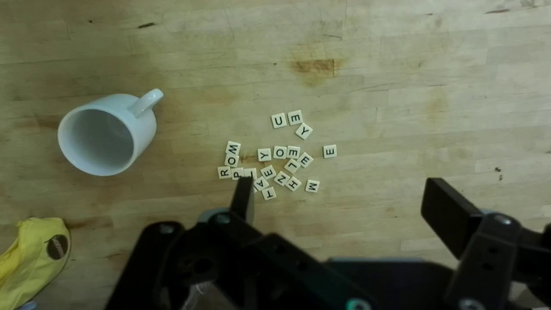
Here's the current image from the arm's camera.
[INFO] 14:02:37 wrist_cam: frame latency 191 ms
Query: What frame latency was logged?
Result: 191 ms
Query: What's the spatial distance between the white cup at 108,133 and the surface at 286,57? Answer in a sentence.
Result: It comes to 258 mm.
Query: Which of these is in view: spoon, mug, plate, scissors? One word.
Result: Mug
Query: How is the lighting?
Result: The scene is somewhat dim, with the edges darker than the middle.
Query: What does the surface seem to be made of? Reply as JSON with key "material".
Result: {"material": "wood"}
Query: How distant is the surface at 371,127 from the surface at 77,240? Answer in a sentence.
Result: It's about 492 mm.
